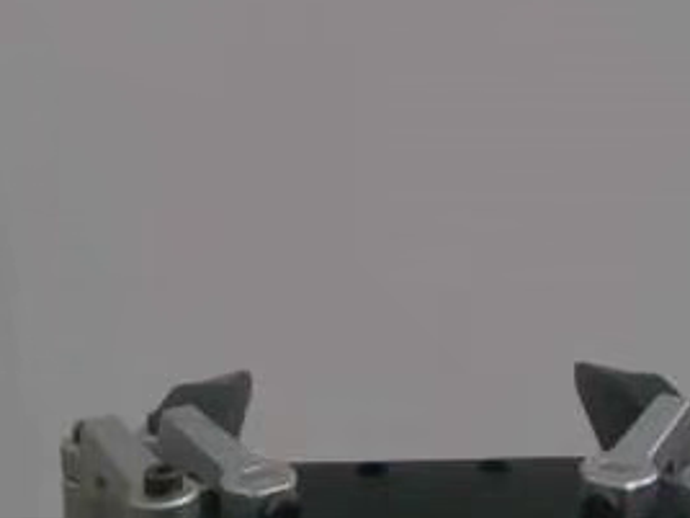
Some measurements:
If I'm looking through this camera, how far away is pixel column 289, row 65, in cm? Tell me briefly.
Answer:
Pixel column 289, row 65 has a depth from the camera of 59.3 cm.
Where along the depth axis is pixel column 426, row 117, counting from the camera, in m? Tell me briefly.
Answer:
The range from the camera to pixel column 426, row 117 is 0.586 m.
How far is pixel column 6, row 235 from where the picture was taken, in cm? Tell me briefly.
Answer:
Pixel column 6, row 235 is at a depth of 59.4 cm.
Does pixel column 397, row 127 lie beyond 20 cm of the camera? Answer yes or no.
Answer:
yes
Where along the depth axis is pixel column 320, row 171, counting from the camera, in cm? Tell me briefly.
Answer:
From where the picture was taken, pixel column 320, row 171 is about 59.2 cm away.
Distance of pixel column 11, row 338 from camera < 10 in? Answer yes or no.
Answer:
no
